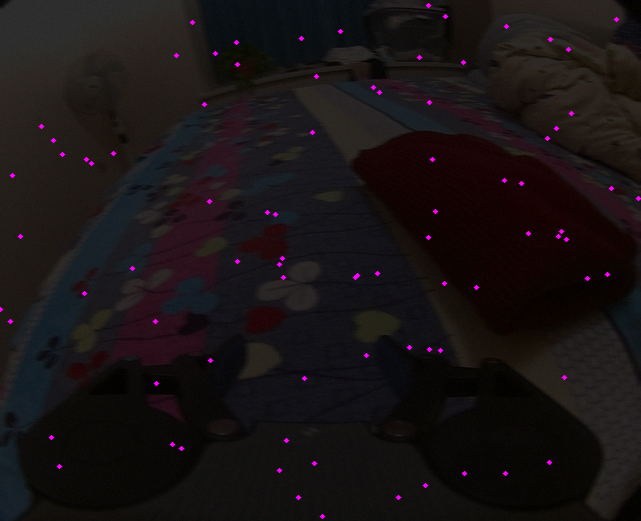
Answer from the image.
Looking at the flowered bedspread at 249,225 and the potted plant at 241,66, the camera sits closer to the flowered bedspread.
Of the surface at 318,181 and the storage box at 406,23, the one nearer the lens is the surface at 318,181.
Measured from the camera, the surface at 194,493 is 3.9cm away.
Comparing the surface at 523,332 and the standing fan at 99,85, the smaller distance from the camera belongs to the surface at 523,332.
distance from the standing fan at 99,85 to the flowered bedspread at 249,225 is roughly 175.0cm
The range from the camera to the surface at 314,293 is 28.8cm.
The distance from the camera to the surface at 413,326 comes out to 24.1cm.
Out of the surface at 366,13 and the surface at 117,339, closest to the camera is the surface at 117,339.
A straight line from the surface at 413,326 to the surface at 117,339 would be 30.4cm long.
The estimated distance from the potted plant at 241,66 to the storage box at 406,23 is 123.1cm.
